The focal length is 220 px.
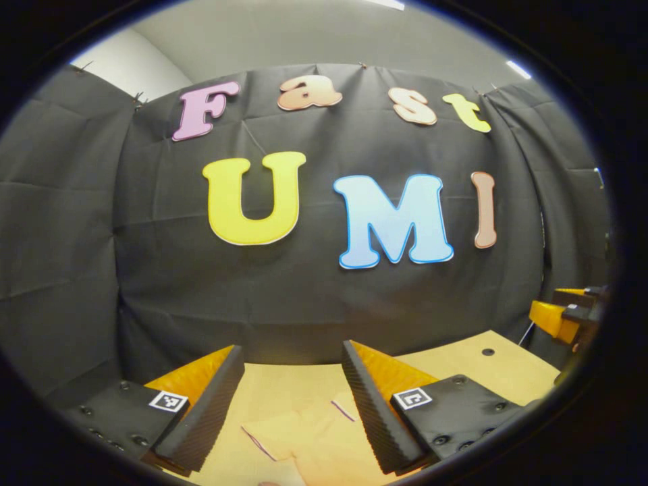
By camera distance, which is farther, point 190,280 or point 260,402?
point 190,280

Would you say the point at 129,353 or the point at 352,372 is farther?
the point at 129,353

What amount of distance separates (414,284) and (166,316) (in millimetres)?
916

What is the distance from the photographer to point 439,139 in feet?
2.558

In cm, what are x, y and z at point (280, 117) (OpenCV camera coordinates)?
(-16.5, -62.0, 77.7)

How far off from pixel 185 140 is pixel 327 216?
2.581 ft

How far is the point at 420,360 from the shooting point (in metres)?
0.607

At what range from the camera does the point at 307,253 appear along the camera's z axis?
0.686 meters

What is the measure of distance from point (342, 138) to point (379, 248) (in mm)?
499

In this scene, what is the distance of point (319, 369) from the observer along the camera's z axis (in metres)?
0.603

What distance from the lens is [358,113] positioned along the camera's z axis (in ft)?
2.535

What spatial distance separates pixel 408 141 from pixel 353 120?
25.0 centimetres

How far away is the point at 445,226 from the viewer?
0.701 metres

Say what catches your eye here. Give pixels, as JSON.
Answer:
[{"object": "shirt", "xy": [308, 439]}, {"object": "wooden table", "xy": [487, 368]}]

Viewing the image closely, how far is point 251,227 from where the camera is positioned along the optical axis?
0.684 metres

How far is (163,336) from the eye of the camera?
0.610 meters

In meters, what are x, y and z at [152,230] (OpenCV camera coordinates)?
(-0.683, -0.062, 0.665)

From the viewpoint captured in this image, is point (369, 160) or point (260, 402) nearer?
point (260, 402)
